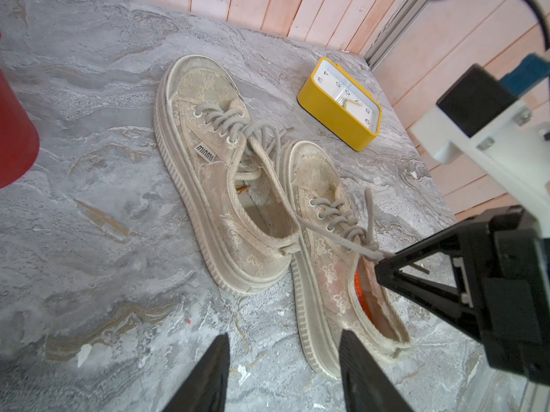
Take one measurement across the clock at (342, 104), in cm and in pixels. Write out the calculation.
Real span ≈ 14.1 cm
Opposite edges: (309, 77), (378, 134)
Span in the image = sqrt((378 - 309)^2 + (134 - 77)^2) = 89 px
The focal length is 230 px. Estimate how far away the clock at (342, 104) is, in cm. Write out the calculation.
Depth = focal length * real span / span in the image = 230 * 14.1 / 89 = 36.4 cm
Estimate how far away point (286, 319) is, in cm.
23.5
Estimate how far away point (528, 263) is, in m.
0.113
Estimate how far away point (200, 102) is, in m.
0.233
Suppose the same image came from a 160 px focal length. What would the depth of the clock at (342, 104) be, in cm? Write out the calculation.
Depth = focal length * real span / span in the image = 160 * 14.1 / 89 = 25.3 cm
